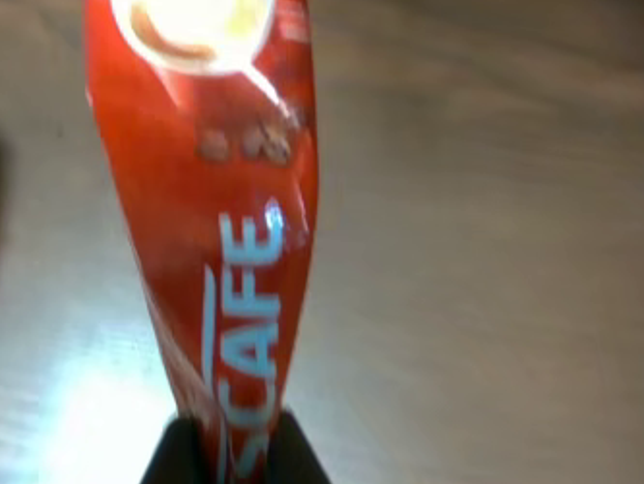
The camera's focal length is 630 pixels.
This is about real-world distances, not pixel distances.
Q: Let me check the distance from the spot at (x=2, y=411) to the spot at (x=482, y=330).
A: Around 20.7 cm.
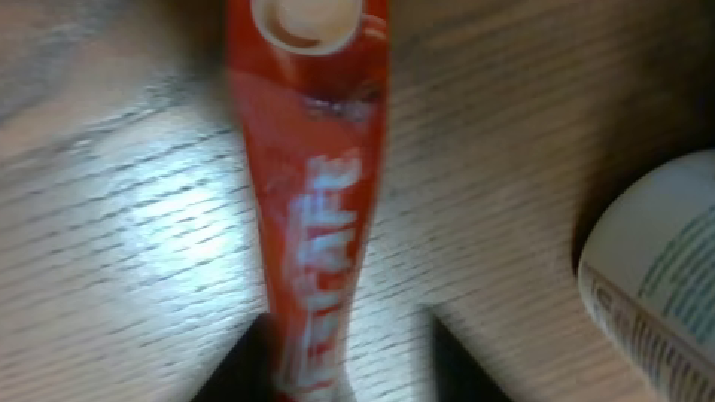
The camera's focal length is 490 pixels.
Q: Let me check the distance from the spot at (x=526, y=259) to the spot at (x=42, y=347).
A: Around 14.1 cm.
